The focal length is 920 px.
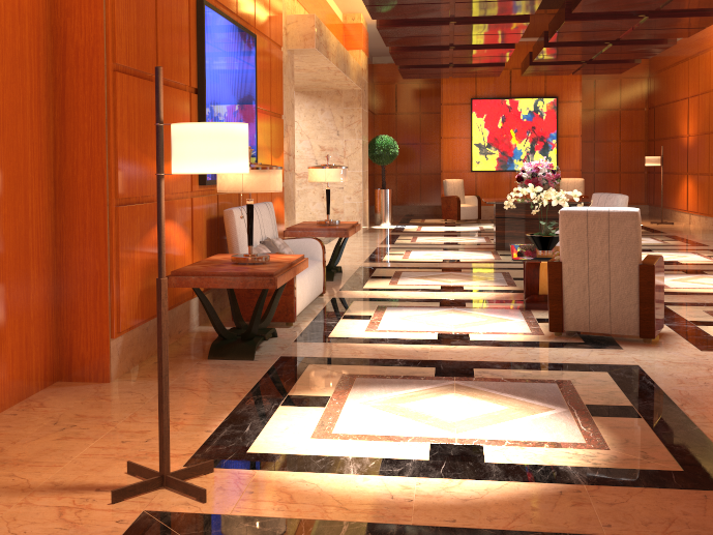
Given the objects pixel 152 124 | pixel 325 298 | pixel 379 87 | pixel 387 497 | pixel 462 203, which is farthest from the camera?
pixel 379 87

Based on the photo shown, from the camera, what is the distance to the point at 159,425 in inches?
143

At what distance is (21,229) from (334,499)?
2460 mm

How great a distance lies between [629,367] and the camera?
587 cm

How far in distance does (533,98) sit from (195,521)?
19.4 metres

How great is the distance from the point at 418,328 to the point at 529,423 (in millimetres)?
2681

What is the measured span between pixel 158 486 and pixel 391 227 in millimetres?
15877

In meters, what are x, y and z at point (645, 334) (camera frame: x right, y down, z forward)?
(2.02, 0.46, 6.61)

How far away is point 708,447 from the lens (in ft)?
14.0

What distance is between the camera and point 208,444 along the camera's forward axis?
13.9 feet

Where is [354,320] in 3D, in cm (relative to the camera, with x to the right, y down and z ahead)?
(-2, 43, 763)

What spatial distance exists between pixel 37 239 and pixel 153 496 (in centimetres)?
213

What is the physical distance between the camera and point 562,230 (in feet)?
22.0

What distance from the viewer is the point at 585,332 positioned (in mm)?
7088

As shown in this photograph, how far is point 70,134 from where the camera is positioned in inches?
207

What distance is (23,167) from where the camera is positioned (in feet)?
16.1

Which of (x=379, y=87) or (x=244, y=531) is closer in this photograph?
(x=244, y=531)

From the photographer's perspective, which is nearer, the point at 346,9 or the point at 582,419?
the point at 582,419

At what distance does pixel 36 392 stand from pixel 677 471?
3.36 metres

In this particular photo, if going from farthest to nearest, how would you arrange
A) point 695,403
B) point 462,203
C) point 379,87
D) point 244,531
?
1. point 379,87
2. point 462,203
3. point 695,403
4. point 244,531

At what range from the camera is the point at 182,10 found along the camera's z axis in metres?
6.59

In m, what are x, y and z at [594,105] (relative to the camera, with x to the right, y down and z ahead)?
(6.06, -4.15, 23.59)

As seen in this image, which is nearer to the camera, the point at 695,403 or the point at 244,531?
the point at 244,531
